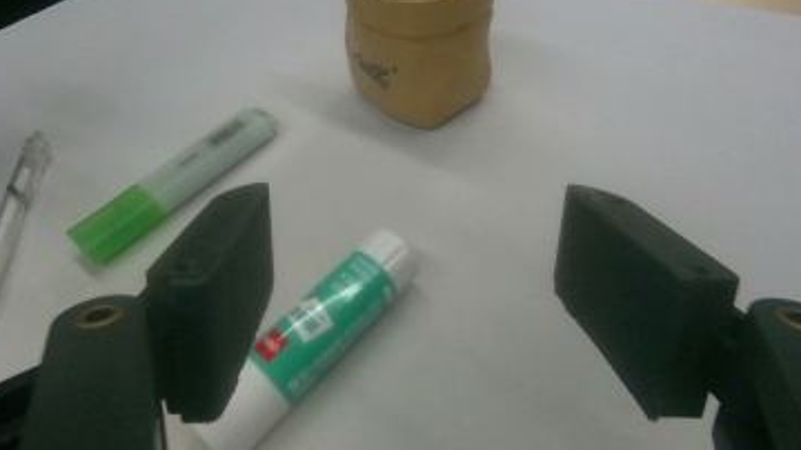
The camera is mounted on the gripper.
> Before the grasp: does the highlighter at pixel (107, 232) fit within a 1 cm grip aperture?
Nope
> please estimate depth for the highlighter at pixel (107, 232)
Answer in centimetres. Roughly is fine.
23 cm.
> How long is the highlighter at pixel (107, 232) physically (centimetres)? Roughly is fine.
Probably 12 cm.
